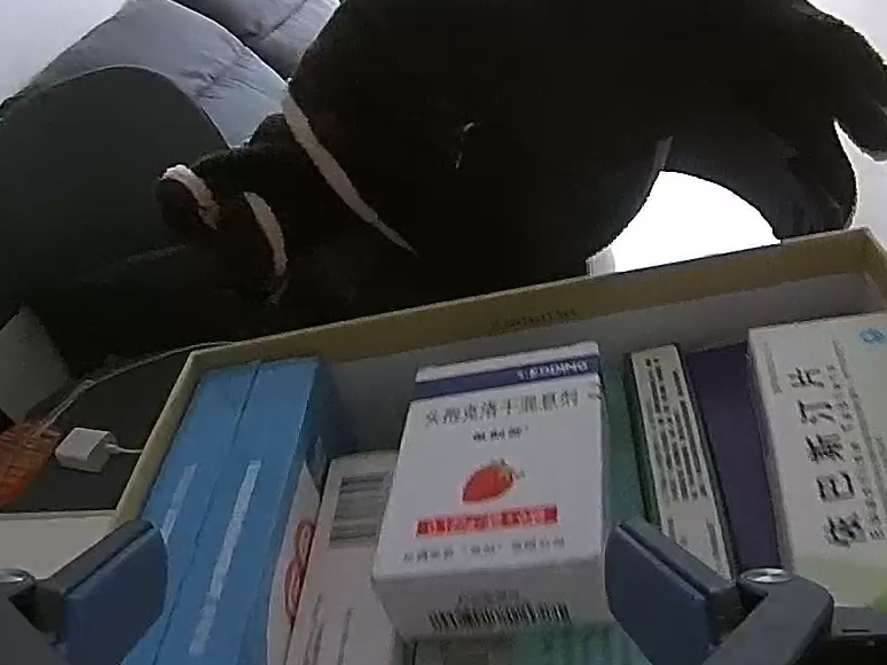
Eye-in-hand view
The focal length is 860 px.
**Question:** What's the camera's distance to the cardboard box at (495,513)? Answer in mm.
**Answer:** About 211 mm from the camera.

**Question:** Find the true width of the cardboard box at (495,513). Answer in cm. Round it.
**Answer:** That'd be about 6 cm.

